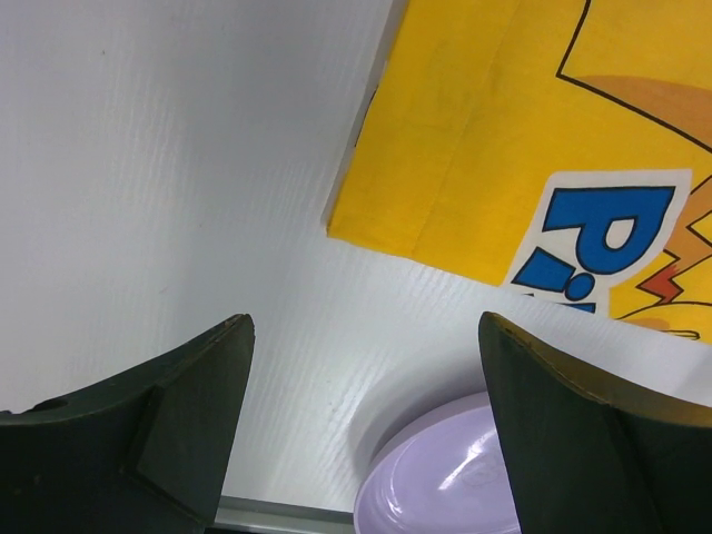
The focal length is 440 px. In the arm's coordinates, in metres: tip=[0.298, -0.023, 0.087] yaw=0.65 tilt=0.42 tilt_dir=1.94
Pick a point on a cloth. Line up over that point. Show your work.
Cloth: at (532, 158)
Spot straight below the gripper: (348, 242)
Error right in the image ~ 0.086 m
Error up in the image ~ 0.037 m
Image right, in the arm's axes = (cos(yaw), sin(yaw)) = (cos(0.65), sin(0.65)) = (0.796, 0.605)
Image up, in the arm's axes = (-sin(yaw), cos(yaw)) = (-0.605, 0.796)
Move = error right * image right + error up * image up = 0.086 * (0.796, 0.605) + 0.037 * (-0.605, 0.796) = (0.046, 0.081) m
New position = tip + move = (0.298, -0.023) + (0.046, 0.081) = (0.344, 0.058) m
Length of the move = sqrt(0.046**2 + 0.081**2) = 0.093 m
Lined up before the move (within 0.02 m)? 0.093 >= 0.02, so no
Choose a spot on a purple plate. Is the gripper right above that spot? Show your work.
Purple plate: at (438, 481)
Spot straight below the gripper: (348, 242)
Error right in the image ~ 0.061 m
Error up in the image ~ -0.194 m
Image right, in the arm's axes = (cos(yaw), sin(yaw)) = (cos(0.65), sin(0.65)) = (0.796, 0.605)
Image up, in the arm's axes = (-sin(yaw), cos(yaw)) = (-0.605, 0.796)
Move = error right * image right + error up * image up = 0.061 * (0.796, 0.605) + (-0.194) * (-0.605, 0.796) = (0.166, -0.118) m
New position = tip + move = (0.298, -0.023) + (0.166, -0.118) = (0.464, -0.141) m
Length of the move = sqrt(0.166**2 + (-0.118)**2) = 0.204 m
Lined up (within 0.02 m)? 0.204 >= 0.02, so no
